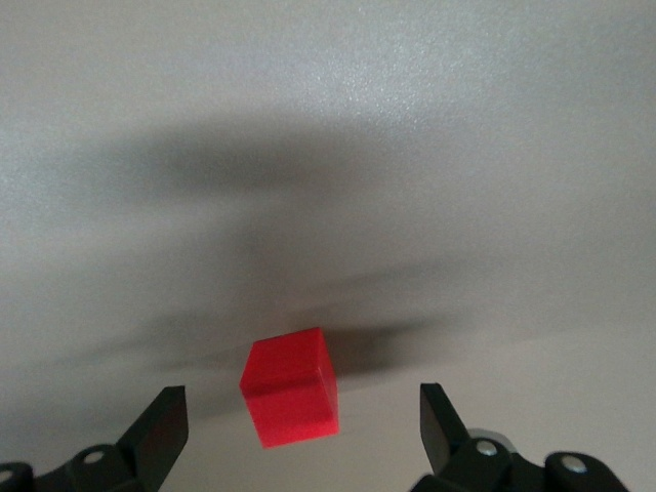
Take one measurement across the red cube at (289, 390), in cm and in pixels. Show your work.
Physical size ≈ 4.7 cm
Edges: (277, 336), (301, 440)
Size in pixels = sqrt((301 - 277)^2 + (440 - 336)^2) = 107 px
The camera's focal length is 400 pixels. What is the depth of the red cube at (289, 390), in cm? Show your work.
Distance from the camera = focal length * physical size / size in pixels = 400 * 4.7 / 107 = 17.6 cm
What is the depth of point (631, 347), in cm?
19.9
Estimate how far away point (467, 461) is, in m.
0.099
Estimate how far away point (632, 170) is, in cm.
17.4
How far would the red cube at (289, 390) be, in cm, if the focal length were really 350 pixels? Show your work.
Distance from the camera = focal length * physical size / size in pixels = 350 * 4.7 / 107 = 15.4 cm
